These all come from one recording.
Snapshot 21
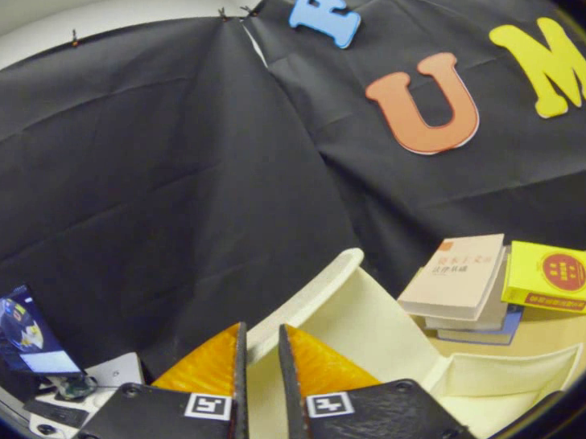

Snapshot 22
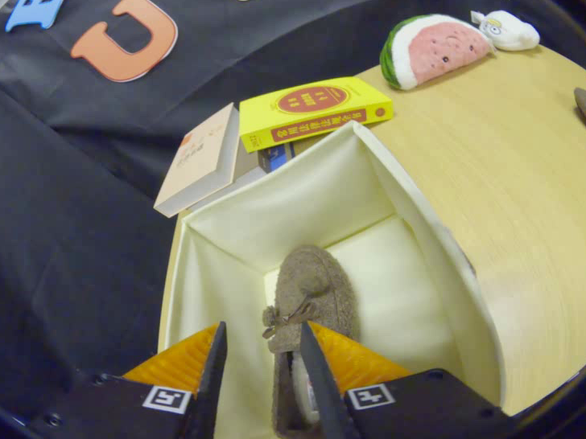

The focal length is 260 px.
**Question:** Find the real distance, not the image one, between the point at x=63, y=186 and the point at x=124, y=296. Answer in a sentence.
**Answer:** Going straight from the point at x=63, y=186 to the point at x=124, y=296 covers 0.468 meters.

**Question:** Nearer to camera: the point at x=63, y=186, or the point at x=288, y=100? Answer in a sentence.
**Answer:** Out of the point at x=63, y=186 and the point at x=288, y=100, closest to the camera is the point at x=288, y=100.

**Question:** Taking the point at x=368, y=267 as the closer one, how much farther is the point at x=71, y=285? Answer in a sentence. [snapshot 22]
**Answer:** Along the optical axis, the point at x=71, y=285 is offset behind the point at x=368, y=267 by 0.271 meters.

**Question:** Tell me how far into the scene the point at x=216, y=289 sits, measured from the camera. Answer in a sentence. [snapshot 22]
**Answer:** The z-distance from the camera to the point at x=216, y=289 is 0.243 meters.

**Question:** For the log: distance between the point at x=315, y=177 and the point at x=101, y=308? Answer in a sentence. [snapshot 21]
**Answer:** The segment joining the point at x=315, y=177 and the point at x=101, y=308 has a length of 0.912 meters.

